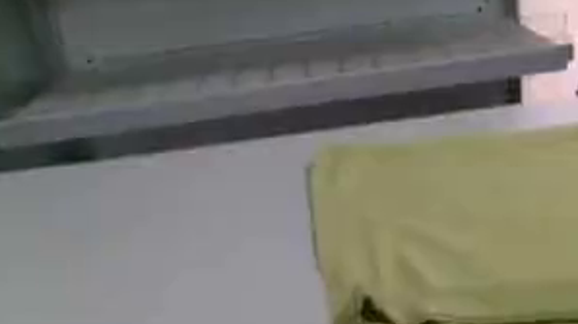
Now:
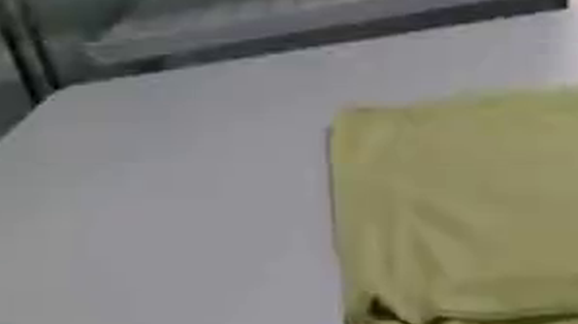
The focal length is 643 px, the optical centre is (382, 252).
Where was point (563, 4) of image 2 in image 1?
[514, 98]
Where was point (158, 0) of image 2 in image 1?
[79, 79]
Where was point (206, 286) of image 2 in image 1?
out of view
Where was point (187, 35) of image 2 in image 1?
[107, 118]
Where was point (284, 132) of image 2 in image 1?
[180, 261]
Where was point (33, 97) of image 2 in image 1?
out of view
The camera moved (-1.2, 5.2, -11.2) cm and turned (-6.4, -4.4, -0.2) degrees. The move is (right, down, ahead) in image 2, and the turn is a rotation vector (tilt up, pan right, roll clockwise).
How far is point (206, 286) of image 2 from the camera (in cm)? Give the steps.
In image 1: out of view, so can't triangulate
Depth by eye ≈ 31.6 cm
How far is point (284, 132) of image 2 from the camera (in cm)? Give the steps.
In image 1: (180, 261)
Lens distortion: small
Without the rotation = (180, 261) rotated by (6.4, 4.4, 0.2) degrees = (232, 189)
Disparity in y = 189 - 132 = 57 px
Pixels from centre = 189 - 252 = -63 px
Depth = (focal length · move down - pixels from centre · move ahead) / disparity = (643 · 5.2 - (-63) · (-11.2)) / 57 = (3343.6 - 705.6) / 57 = 2638 / 57 = 46.3 cm
